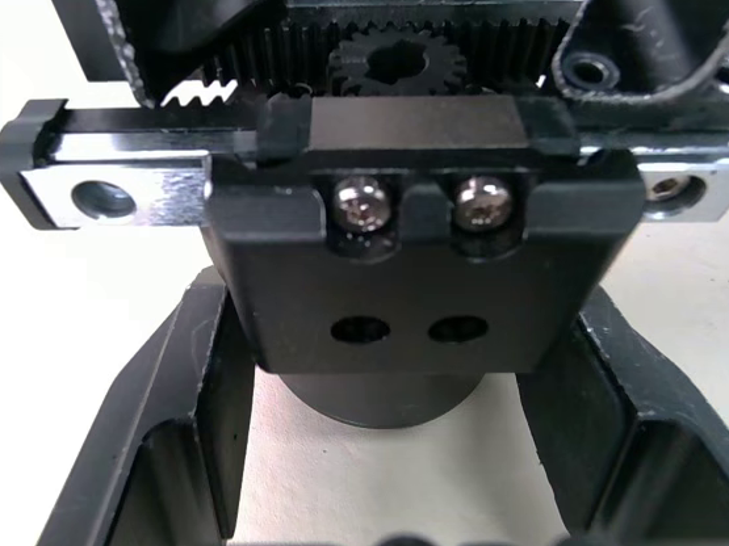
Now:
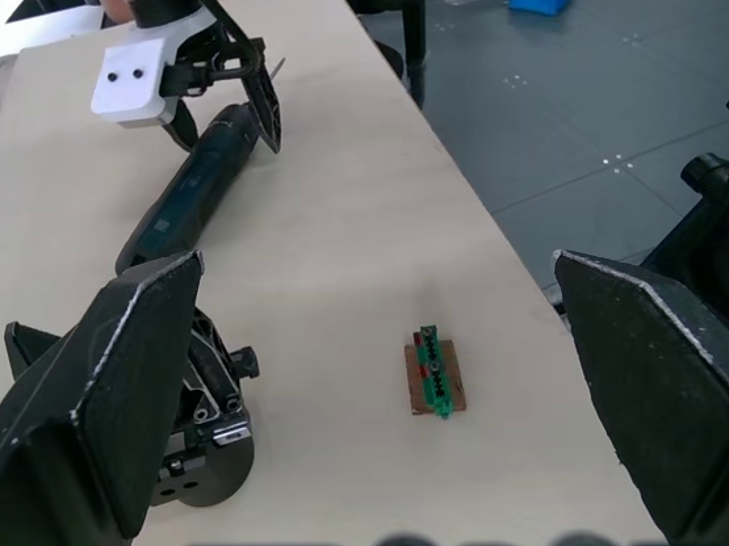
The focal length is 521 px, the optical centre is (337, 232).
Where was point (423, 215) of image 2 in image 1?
out of view
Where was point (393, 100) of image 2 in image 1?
out of view
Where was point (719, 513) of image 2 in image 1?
on the gripper
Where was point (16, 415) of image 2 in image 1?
on the gripper
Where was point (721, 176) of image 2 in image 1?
out of view
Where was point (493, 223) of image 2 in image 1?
out of view
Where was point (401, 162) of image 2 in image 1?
out of view
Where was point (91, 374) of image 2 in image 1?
on the gripper
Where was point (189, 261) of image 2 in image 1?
on the gripper
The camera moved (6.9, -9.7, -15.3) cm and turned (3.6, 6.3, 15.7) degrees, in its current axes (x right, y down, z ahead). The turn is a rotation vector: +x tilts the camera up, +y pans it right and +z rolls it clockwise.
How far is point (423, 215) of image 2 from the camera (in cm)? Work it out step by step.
In image 1: out of view, so can't triangulate
Depth ≈ 35.2 cm
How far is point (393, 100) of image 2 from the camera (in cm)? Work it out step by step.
In image 1: out of view, so can't triangulate
Depth ≈ 44.5 cm
